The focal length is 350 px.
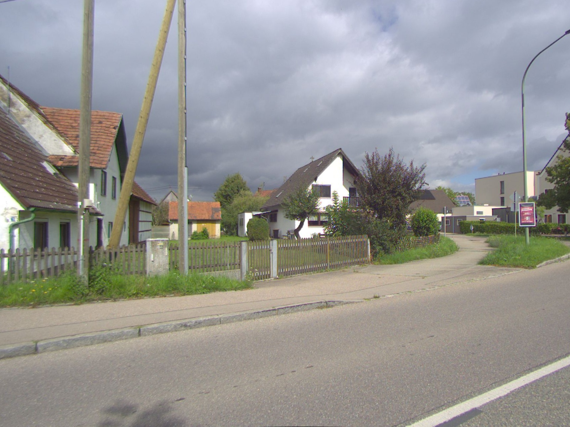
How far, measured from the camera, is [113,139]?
2132 cm

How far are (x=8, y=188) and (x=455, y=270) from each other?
41.6 ft

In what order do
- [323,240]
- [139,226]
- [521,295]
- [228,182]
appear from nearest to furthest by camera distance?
[521,295] → [323,240] → [139,226] → [228,182]

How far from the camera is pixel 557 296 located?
6.45 m

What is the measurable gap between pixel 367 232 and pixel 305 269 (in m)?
4.95

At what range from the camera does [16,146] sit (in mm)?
13866

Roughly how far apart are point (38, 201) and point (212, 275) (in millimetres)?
6405

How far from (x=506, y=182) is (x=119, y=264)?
237 feet

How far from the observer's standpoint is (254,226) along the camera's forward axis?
32.2m

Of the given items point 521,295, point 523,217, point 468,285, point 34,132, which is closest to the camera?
point 521,295

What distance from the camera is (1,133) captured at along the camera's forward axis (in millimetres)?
13465

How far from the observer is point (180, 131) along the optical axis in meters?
9.21

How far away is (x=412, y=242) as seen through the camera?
58.2 ft

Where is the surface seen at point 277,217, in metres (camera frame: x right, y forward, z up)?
(-0.84, 40.76, -0.44)

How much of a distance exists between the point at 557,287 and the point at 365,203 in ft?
31.8

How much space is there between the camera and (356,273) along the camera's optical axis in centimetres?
1039

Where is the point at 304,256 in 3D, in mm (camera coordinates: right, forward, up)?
(706, 12485, -1480)

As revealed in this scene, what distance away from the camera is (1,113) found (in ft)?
52.2

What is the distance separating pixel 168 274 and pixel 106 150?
12415 mm

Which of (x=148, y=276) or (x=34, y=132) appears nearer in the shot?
(x=148, y=276)

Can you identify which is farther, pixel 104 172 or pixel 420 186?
pixel 104 172

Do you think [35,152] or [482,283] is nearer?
[482,283]

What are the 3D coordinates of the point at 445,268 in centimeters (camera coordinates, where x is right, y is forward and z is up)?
(505, 1076, -165)
